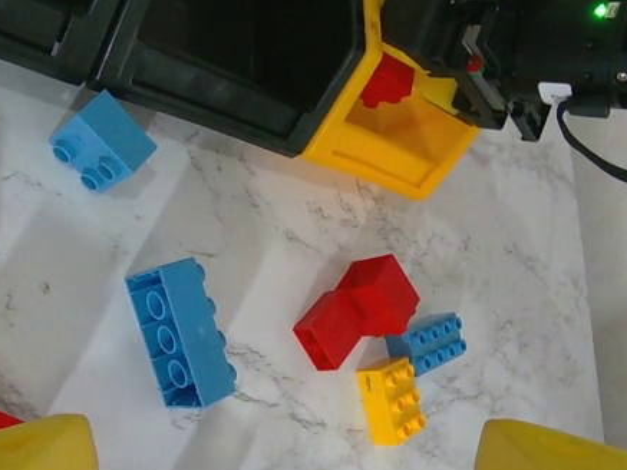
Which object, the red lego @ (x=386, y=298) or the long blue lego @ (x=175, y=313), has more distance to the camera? red lego
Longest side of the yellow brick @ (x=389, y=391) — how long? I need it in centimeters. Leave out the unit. 5.0
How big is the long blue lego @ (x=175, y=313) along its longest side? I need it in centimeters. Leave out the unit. 6.1
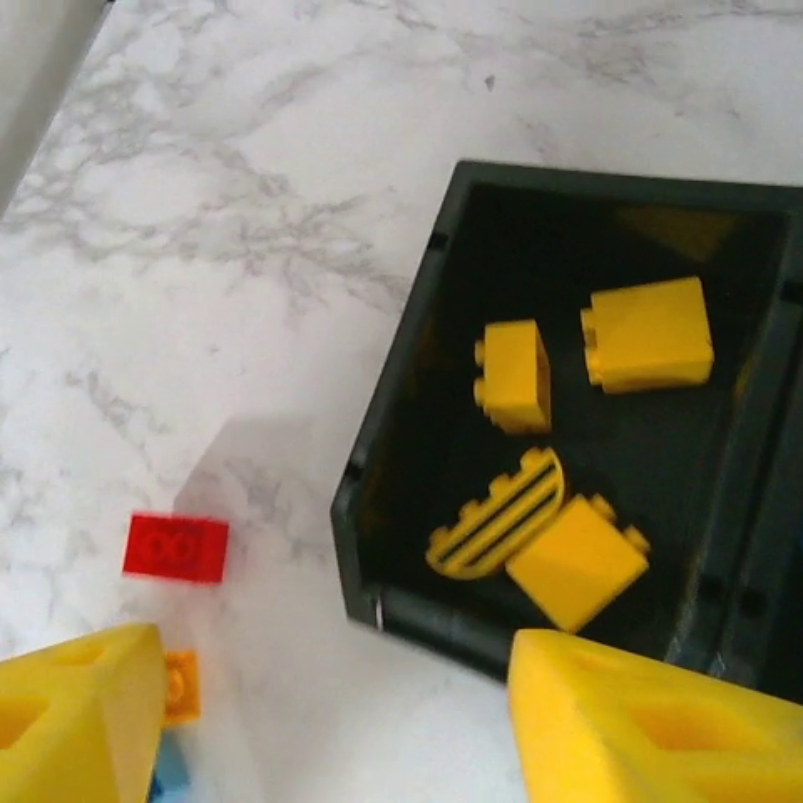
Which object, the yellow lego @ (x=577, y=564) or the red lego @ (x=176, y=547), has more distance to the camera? red lego
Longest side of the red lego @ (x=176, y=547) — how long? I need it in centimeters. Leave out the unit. 5.1
